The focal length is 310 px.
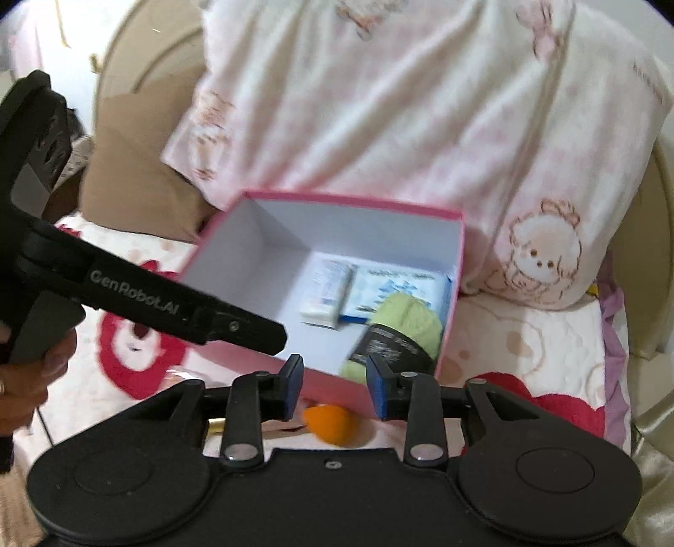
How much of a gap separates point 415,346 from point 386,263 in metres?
0.163

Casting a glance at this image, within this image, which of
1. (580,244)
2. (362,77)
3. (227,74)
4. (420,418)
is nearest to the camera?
(420,418)

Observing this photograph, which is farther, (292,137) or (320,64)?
(292,137)

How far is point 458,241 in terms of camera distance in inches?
12.80

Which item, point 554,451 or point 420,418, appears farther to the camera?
point 420,418

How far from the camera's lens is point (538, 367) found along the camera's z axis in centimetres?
28.0

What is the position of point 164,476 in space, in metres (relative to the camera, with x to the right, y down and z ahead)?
(-0.032, 0.035, 0.046)

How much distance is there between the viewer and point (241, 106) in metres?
0.347

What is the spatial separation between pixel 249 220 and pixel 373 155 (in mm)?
190

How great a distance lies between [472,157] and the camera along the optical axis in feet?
0.923

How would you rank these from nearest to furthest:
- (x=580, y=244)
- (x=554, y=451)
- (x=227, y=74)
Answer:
(x=554, y=451) → (x=580, y=244) → (x=227, y=74)

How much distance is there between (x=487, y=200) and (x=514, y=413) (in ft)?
0.927

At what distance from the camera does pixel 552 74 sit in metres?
0.192

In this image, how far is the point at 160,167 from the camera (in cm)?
47.0

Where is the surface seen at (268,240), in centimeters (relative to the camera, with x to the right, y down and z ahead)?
(-9.2, -7.7, 45.1)

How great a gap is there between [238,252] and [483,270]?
0.312 metres

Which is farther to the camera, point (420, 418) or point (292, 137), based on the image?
point (292, 137)

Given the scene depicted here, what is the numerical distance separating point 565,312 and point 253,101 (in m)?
0.474

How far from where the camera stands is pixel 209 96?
1.169ft

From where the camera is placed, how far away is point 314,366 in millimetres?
335

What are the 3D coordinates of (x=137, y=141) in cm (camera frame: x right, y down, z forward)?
(-38.5, -30.1, 48.6)

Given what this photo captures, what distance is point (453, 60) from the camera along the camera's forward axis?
0.238m

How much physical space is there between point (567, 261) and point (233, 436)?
1.174 feet
